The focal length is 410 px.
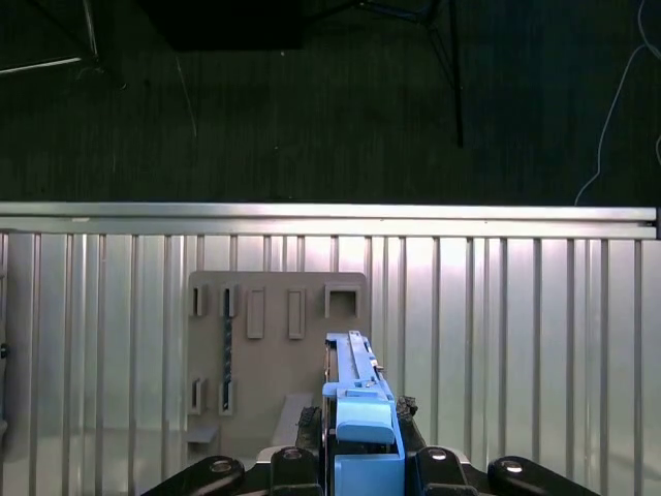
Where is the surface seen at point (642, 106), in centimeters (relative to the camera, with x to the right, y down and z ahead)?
(101.0, -47.1, 130.6)

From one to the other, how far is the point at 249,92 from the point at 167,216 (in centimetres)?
95.7

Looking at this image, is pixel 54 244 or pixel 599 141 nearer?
pixel 54 244

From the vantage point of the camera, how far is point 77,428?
481mm

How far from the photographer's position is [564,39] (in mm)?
1311

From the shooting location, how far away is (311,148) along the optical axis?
1308 millimetres

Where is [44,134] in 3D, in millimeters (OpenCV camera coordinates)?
(-932, -384, 1317)

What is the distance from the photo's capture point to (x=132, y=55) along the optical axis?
1.320 m

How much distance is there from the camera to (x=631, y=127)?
1.304m

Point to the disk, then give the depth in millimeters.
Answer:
(354,367), 182 millimeters

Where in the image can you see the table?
[516,331]

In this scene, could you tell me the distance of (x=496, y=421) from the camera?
1.563 ft

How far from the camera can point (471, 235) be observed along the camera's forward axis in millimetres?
480

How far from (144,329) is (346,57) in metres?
1.129

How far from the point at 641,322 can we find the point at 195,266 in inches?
20.92

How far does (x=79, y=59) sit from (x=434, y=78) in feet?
3.533

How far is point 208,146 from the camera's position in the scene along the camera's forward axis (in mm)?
1313

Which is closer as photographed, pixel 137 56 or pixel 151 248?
pixel 151 248
